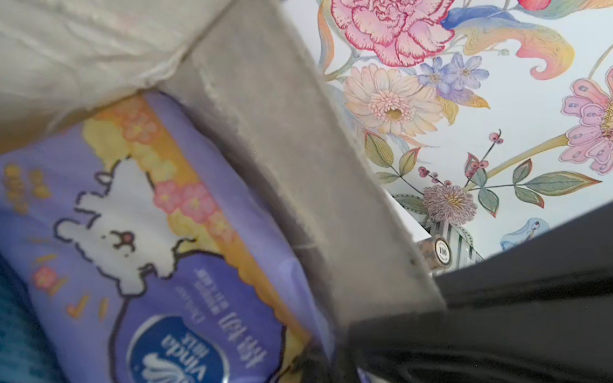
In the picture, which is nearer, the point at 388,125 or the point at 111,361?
the point at 111,361

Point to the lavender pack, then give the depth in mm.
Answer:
(166, 296), 94 mm

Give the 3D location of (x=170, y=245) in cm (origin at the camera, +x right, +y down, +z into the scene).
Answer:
(-3.4, 1.2, 9.6)

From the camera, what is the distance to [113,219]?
0.314 ft

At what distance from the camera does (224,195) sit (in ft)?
0.32

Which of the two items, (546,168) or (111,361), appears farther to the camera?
(546,168)

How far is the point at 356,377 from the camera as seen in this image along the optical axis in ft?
0.27

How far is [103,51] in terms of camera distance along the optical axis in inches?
3.43

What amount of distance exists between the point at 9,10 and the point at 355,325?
10.1cm

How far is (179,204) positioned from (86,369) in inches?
1.56

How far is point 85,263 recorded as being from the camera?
9.4 centimetres

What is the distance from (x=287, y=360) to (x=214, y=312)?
2.1 cm

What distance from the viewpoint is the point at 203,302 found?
94mm

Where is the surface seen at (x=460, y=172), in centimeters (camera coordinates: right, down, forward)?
(23.1, -2.7, 52.3)

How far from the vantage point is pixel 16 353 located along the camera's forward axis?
0.09 metres

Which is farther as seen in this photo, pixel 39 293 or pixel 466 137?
pixel 466 137

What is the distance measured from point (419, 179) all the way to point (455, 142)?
0.289 feet

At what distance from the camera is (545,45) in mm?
367
